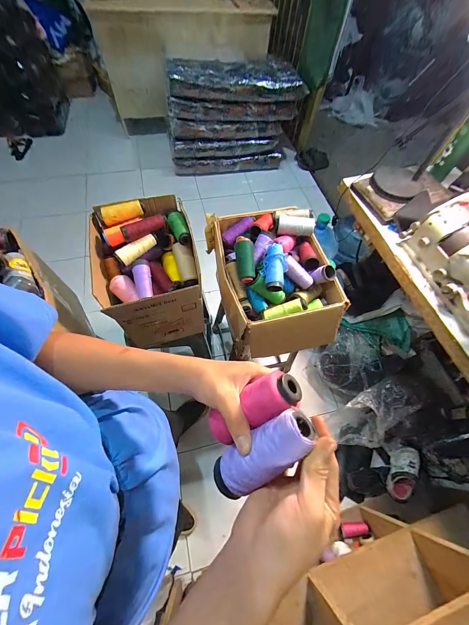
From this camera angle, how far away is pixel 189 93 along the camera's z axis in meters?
1.565

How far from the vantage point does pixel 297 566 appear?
187 millimetres

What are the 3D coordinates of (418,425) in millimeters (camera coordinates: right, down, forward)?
(769, 472, 1058)

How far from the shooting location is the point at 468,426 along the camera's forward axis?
953 mm

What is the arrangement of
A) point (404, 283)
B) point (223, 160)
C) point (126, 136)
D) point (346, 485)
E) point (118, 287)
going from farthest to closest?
point (126, 136), point (223, 160), point (346, 485), point (404, 283), point (118, 287)

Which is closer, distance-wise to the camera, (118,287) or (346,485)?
(118,287)

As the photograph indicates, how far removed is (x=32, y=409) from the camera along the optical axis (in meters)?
0.202

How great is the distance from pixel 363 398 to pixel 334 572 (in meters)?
0.522

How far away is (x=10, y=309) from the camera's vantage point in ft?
0.829

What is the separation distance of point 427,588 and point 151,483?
909mm

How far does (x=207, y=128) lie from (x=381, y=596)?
7.968 ft

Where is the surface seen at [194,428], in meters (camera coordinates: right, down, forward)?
(-0.192, 0.551, 1.209)

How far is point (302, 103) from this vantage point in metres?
1.764

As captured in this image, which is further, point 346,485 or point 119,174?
point 119,174

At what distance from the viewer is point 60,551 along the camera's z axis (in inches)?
7.26

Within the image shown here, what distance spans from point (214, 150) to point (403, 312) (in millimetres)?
1673

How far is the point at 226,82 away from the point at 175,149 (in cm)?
55.1

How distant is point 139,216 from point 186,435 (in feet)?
3.243

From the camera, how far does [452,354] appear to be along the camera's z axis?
677 millimetres

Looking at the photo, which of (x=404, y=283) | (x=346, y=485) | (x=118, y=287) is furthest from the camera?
(x=346, y=485)

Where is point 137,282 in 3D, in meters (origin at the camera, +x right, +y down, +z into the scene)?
(-0.246, -0.077, 0.642)

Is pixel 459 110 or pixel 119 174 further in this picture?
pixel 119 174

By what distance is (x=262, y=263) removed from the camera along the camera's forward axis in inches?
26.57
